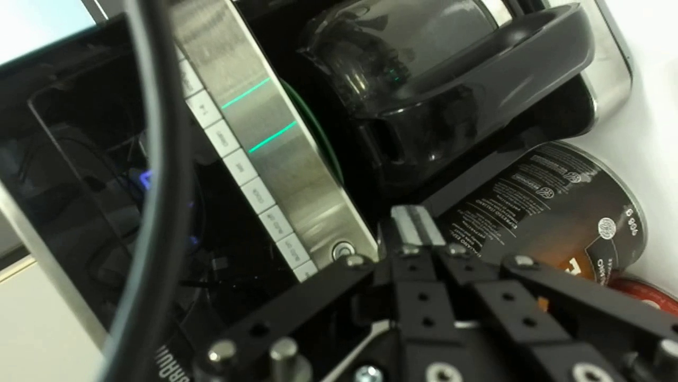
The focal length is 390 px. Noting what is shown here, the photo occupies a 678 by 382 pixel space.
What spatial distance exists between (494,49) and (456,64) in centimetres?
2.1

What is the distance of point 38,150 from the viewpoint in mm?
171

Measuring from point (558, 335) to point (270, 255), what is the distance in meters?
0.140

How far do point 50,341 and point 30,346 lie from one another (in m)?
0.017

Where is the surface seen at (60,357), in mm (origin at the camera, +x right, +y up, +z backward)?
(-293, -172, -408)

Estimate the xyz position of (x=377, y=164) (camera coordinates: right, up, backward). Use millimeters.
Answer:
(21, 16, -216)

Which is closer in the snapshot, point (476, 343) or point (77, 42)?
point (476, 343)

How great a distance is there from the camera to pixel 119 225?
18.0 cm

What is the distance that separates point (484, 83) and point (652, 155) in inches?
7.93

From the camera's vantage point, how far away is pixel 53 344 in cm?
40.7

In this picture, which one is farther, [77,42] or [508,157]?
[508,157]

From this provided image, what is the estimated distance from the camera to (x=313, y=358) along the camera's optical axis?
9.9 cm

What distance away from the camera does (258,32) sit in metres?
0.260

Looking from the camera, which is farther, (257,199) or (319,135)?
(319,135)

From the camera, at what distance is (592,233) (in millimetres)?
316

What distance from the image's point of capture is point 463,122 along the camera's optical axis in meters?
0.189

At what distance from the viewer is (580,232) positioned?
31.4 cm

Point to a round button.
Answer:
[342, 250]
